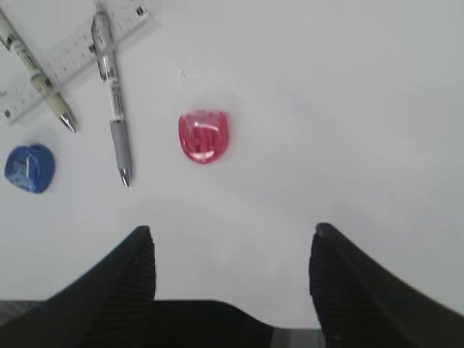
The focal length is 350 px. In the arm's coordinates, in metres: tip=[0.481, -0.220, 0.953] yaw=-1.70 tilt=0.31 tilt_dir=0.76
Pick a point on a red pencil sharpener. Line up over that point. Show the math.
Red pencil sharpener: at (204, 135)
Where the gripper would land: (277, 145)
Offset right in the image ≈ -0.055 m
Offset up in the image ≈ 0.009 m
Image right, in the arm's axes = (cos(yaw), sin(yaw)) = (cos(-1.70), sin(-1.70)) = (-0.129, -0.992)
Image up, in the arm's axes = (-sin(yaw), cos(yaw)) = (0.992, -0.129)
Move = offset right × image right + offset up × image up = -0.055 × (-0.129, -0.992) + 0.009 × (0.992, -0.129) = (0.016, 0.053) m
Goal = tip + move = (0.481, -0.220) + (0.016, 0.053) = (0.497, -0.167) m
Distance to move = √(0.016² + 0.053²) = 0.055 m
Lined up before moving (within 0.02 m)? 0.055 ≥ 0.02, so no
